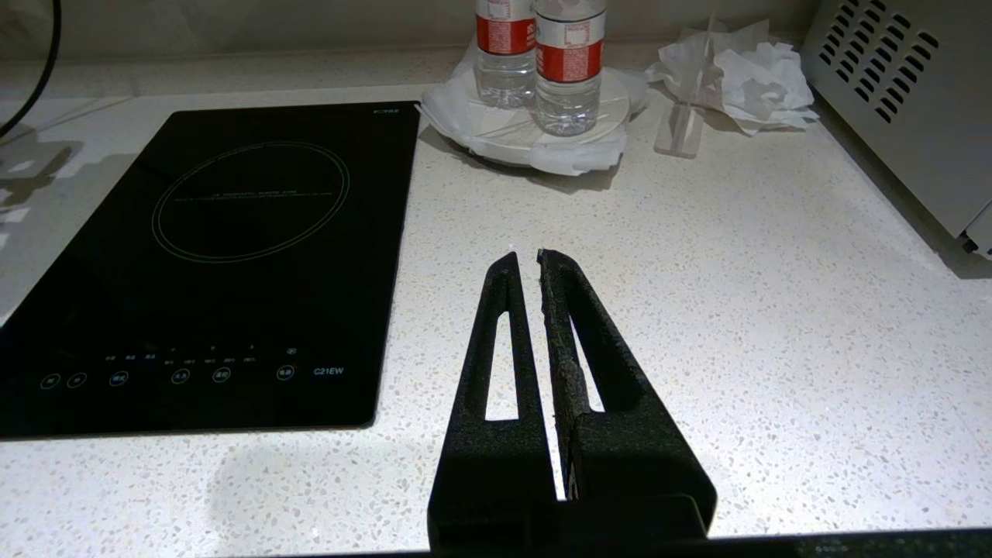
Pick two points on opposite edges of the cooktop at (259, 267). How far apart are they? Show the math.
True size ≈ 31.5 cm
Opposite edges: (43, 275), (397, 263)
Size in pixels = √((397 − 43)² + (275 − 263)²) = 354 px
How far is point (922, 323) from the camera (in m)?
0.382
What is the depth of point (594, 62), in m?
0.457
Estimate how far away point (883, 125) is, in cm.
47.5
